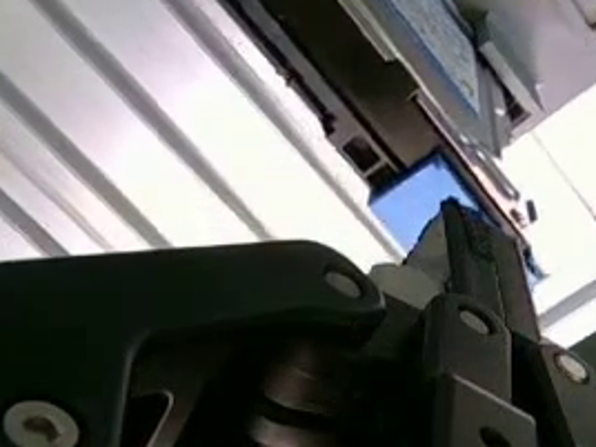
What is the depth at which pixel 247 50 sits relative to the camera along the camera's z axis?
35.4 cm

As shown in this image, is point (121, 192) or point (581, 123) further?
point (121, 192)

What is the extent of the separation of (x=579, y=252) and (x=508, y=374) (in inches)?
10.86

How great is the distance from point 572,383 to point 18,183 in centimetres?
31.7

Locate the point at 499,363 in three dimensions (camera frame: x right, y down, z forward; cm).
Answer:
(2.6, 1.8, 11.1)

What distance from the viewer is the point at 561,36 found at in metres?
0.325

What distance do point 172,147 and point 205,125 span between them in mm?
18

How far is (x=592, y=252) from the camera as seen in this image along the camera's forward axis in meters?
0.369

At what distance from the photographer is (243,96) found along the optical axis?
362 millimetres

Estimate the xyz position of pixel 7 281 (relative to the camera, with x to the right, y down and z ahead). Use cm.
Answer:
(-2.8, 0.6, 9.0)

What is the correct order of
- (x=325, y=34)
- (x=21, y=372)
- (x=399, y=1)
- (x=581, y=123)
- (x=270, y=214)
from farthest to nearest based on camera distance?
(x=270, y=214) → (x=581, y=123) → (x=399, y=1) → (x=325, y=34) → (x=21, y=372)

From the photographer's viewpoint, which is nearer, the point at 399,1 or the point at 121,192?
the point at 399,1

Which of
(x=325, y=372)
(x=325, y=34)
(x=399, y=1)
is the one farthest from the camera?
(x=399, y=1)

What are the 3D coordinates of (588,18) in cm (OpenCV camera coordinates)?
(10.4, -7.3, 31.4)

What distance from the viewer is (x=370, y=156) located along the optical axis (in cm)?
20.1

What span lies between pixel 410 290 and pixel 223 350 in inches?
1.73

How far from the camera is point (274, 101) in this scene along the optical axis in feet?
1.185

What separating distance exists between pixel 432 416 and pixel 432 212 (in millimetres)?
112

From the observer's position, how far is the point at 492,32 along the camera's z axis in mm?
315

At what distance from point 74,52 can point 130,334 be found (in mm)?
293

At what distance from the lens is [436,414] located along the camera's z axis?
0.299ft

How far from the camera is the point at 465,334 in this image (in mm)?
114
